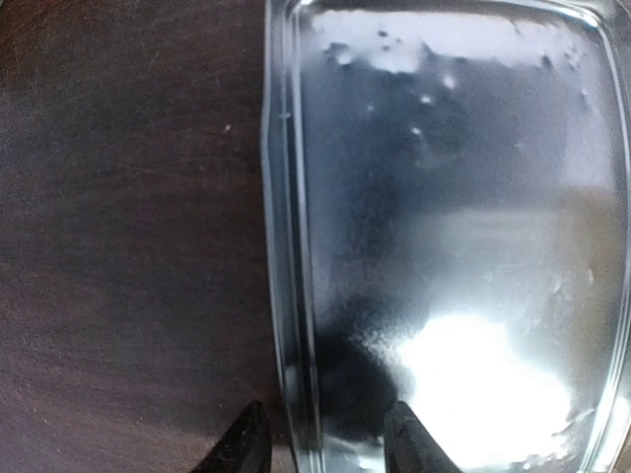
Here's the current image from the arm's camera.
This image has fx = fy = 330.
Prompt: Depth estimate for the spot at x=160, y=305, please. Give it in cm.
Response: ~9.9 centimetres

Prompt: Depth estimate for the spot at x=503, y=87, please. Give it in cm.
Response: ~8.0 centimetres

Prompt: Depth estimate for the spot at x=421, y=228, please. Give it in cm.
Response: ~8.7 centimetres

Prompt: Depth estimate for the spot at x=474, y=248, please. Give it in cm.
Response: ~8.6 centimetres

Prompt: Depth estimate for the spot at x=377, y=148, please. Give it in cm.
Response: ~8.6 centimetres

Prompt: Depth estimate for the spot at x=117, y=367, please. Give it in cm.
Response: ~10.4 centimetres

